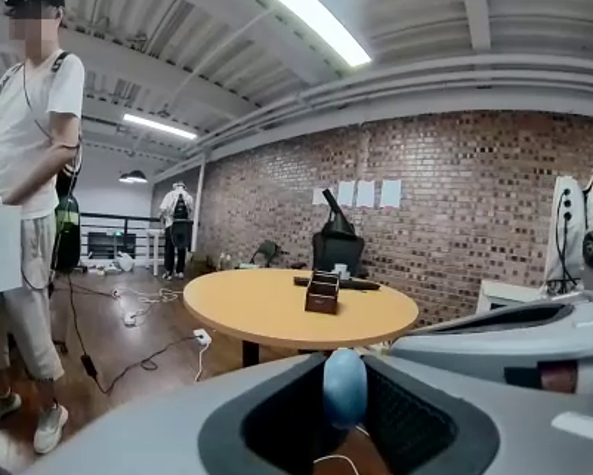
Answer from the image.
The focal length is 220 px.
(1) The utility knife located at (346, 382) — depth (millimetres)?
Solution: 79mm
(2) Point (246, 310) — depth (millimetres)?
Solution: 685mm
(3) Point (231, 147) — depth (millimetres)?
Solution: 4400mm
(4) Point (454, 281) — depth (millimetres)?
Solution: 1699mm
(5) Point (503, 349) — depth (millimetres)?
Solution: 49mm
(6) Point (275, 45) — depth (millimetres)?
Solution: 1798mm
